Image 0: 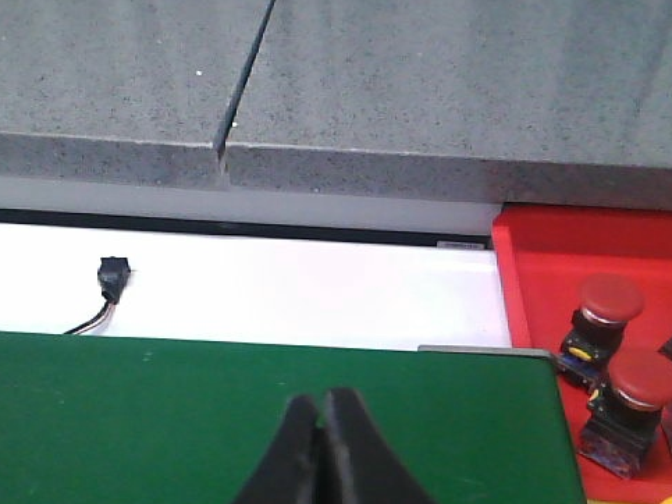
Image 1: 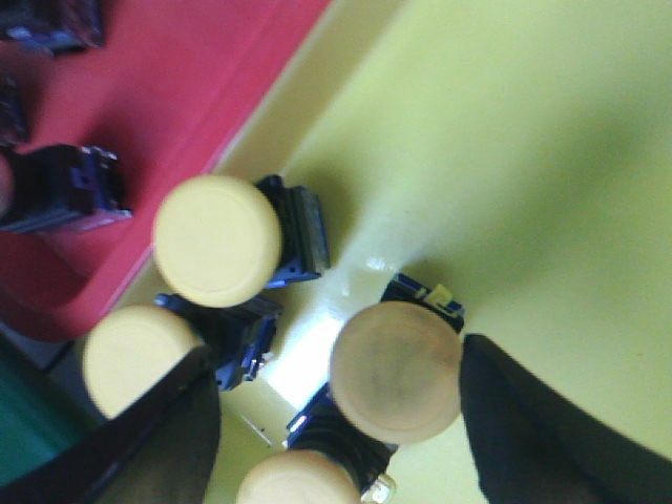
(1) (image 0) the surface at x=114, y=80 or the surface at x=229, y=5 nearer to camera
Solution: The surface at x=114, y=80 is nearer the lens.
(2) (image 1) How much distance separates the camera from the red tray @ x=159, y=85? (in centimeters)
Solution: Depth: 23.2 centimetres.
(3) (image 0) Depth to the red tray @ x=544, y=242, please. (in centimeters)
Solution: 54.8 centimetres, roughly.
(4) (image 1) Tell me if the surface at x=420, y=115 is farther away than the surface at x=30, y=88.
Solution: no
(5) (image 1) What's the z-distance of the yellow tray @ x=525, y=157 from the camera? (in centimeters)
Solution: The camera is 19.9 centimetres from the yellow tray @ x=525, y=157.
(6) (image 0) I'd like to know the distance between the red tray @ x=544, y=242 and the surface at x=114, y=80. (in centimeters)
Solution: ~37.9 centimetres
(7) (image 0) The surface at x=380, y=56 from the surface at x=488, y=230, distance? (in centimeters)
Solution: 18.6 centimetres
